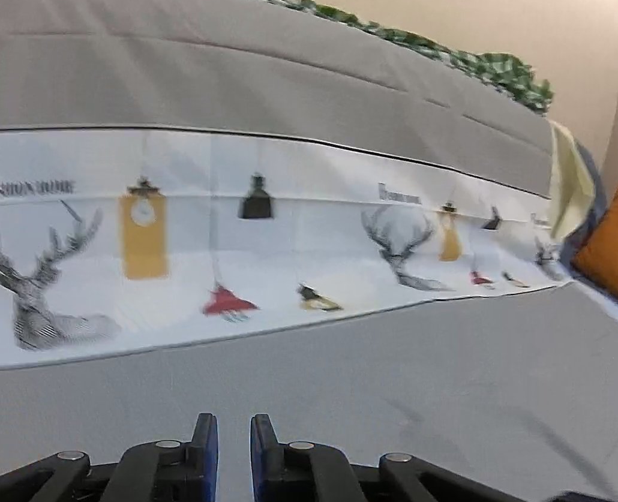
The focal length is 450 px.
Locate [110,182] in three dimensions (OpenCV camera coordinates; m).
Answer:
(-0.247, -0.094, 0.523)

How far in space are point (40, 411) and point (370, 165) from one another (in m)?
0.622

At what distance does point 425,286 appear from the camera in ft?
2.681

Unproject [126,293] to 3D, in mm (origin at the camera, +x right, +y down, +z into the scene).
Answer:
(-228, 50, 527)

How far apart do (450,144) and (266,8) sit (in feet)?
1.498

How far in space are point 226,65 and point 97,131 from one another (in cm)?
20.4

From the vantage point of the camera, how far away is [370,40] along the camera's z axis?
2.431ft

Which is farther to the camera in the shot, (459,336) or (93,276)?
(459,336)

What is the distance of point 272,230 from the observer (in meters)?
0.665

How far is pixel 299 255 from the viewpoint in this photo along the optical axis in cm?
69.9

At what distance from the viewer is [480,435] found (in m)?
0.452

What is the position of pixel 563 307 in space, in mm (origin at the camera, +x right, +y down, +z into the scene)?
(615, 111, 939)

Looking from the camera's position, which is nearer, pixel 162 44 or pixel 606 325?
pixel 162 44

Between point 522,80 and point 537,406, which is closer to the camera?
point 537,406

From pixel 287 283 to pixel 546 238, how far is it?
89.2 centimetres

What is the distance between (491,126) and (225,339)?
80.1cm

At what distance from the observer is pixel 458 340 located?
0.653 metres

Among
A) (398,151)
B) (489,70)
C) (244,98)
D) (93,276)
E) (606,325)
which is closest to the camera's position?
(93,276)

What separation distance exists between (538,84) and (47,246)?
1370 millimetres

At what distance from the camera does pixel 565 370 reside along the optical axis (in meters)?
0.650

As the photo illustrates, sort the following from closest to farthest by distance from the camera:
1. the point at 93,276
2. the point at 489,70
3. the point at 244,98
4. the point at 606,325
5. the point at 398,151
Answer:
the point at 93,276 → the point at 244,98 → the point at 398,151 → the point at 606,325 → the point at 489,70

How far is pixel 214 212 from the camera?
24.04 inches

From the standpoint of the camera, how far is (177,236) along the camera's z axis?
58.3 cm
